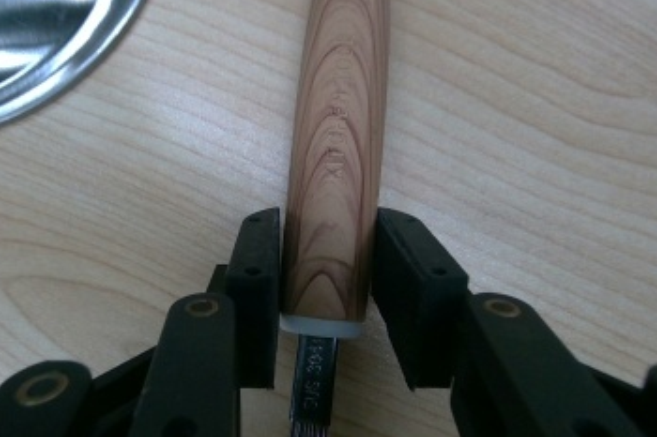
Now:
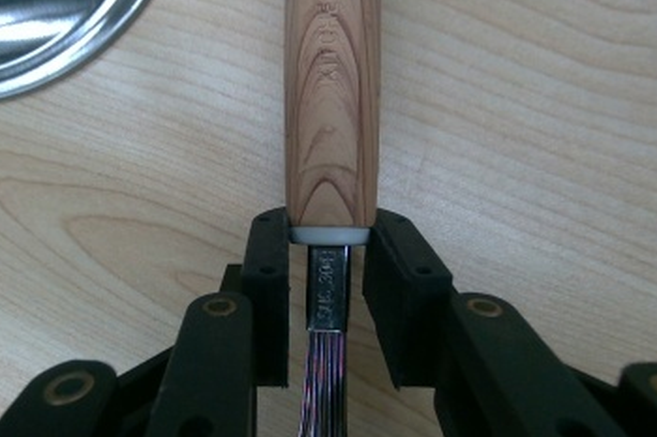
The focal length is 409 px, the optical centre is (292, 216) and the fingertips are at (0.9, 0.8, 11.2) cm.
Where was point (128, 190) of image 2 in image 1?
[79, 249]
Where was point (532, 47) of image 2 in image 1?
[514, 123]
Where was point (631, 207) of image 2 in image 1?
[611, 293]
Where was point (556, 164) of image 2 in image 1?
[538, 245]
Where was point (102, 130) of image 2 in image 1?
[55, 181]
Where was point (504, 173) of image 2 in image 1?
[484, 252]
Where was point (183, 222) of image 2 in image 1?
[138, 288]
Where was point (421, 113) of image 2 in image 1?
[401, 183]
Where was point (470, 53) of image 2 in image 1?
[452, 124]
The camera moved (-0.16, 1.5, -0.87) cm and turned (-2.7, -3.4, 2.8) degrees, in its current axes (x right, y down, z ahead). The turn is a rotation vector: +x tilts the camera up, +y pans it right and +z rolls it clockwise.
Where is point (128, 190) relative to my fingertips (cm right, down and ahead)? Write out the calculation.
Same point in image 1: (79, 249)
Lens distortion: small
Corrected for the turn = (79, 249) rotated by (2.7, 3.4, -2.8) degrees = (111, 238)
Parallax in y = 238 - 190 = 48 px
Pixels from centre = 238 - 216 = 22 px
Depth = (focal length * move down - pixels from centre * move ahead) / parallax = (409 * 1.5 - 22 * (-0.87)) / 48 = (613.5 - (-19.14)) / 48 = 632.64 / 48 = 13.2 cm
Right of the camera = (x - centre x) * depth / focal length = (128 - 292) * 13.2 / 409 = -5.3 cm
Down from the camera = (y - centre y) * depth / focal length = (190 - 216) * 13.2 / 409 = -0.8 cm
From the fingertips = (right, down, depth) - fingertips = (-5.3, -0.8, 13.2) - (0.9, 0.8, 11.2) = (-6.2, -1.6, 2.0) cm
Would the fingertips close on that exact spot? no
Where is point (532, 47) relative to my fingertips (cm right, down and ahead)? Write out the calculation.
Same point in image 1: (514, 123)
Lens distortion: small
Corrected for the turn = (514, 123) rotated by (2.7, 3.4, -2.8) degrees = (544, 87)
Parallax in y = 87 - 47 = 40 px
Pixels from centre = 87 - 216 = -129 px
Depth = (focal length * move down - pixels from centre * move ahead) / parallax = (409 * 1.5 - (-129) * (-0.87)) / 40 = (613.5 - 112.23) / 40 = 501.27 / 40 = 12.5 cm
Right of the camera = (x - centre x) * depth / focal length = (532 - 292) * 12.5 / 409 = 7.3 cm
Down from the camera = (y - centre y) * depth / focal length = (47 - 216) * 12.5 / 409 = -5.2 cm
From the fingertips = (right, down, depth) - fingertips = (7.3, -5.2, 12.5) - (0.9, 0.8, 11.2) = (6.4, -6.0, 1.3) cm
Would the fingertips close on that exact spot? no
